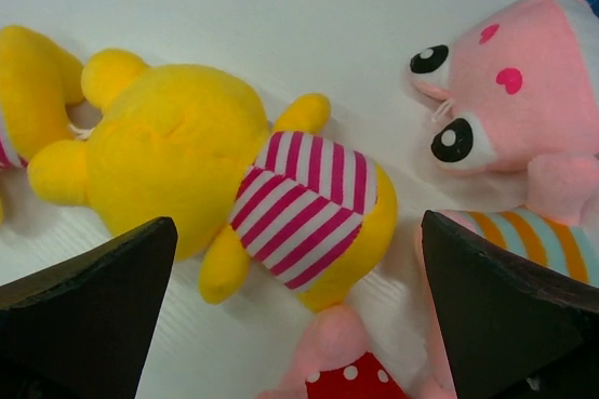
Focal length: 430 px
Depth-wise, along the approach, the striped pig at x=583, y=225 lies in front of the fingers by 3.6 centimetres.
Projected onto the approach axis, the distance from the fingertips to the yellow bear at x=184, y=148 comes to 6.7 centimetres.
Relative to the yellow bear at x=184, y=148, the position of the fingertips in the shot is lower.
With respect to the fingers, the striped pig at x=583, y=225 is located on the right.
